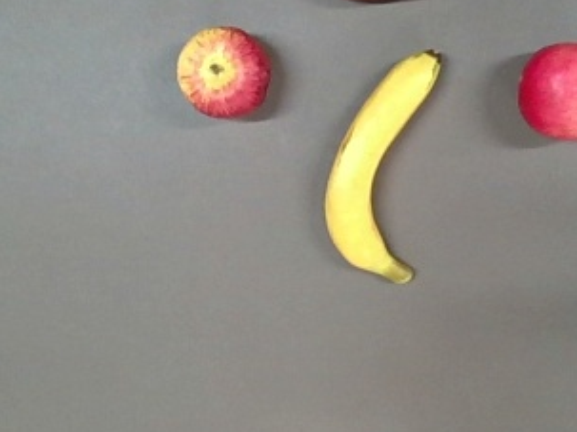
Not the pixel distance, the real one: how far is point (x=181, y=122) from point (x=322, y=54)?
a. 24.5 cm
b. 13.5 cm
c. 7.4 cm
-> b
Report the point-to-point distance between point (x=353, y=126) and point (x=183, y=40).
a. 16.5 cm
b. 29.1 cm
-> a
If you stretched a string from point (x=322, y=250) straight to point (x=452, y=214), how long would it be?
a. 6.8 cm
b. 11.7 cm
-> b
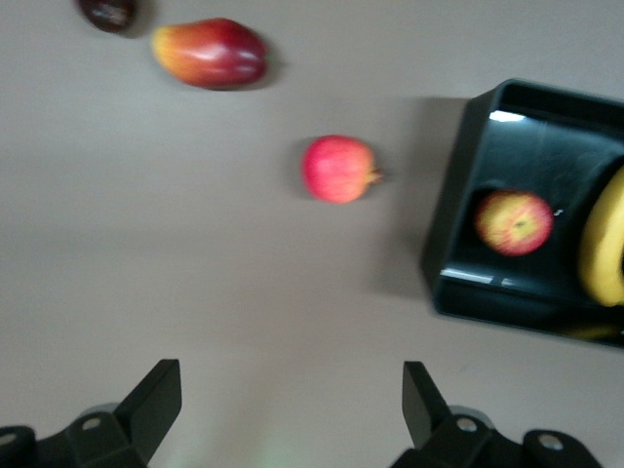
Not the pixel distance, the real one: how far is point (x=445, y=91) from point (x=108, y=399)?
a. 103.0 cm
b. 64.8 cm
-> b
Report the point-to-point distance between point (x=284, y=196) and point (x=482, y=99).
a. 24.6 cm
b. 11.9 cm
-> a
If you stretched a string from point (x=306, y=128) straight to point (x=335, y=157), how long would it be?
a. 5.5 cm
b. 17.9 cm
c. 12.0 cm
d. 8.1 cm
-> d
